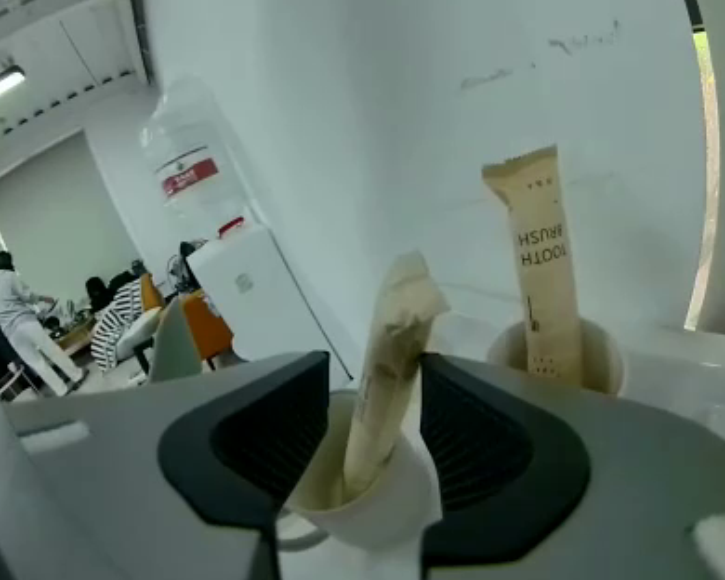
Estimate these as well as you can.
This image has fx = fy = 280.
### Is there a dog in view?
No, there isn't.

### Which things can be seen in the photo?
In view are two cups holding paper packets, a black-tipped gripper, a water dispenser with a large clear bottle, chairs and people.

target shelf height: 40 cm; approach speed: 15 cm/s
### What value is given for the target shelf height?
The target shelf height is 40 cm.

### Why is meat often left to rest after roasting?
Resting lets the juices settle back through the meat so it stays moist when cut.

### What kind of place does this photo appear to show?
It shows an indoor room with white walls, with people and chairs in the background.

### Does the camera see pixel [382, 25] from a shorter distance than the point at [540, 257]?
no

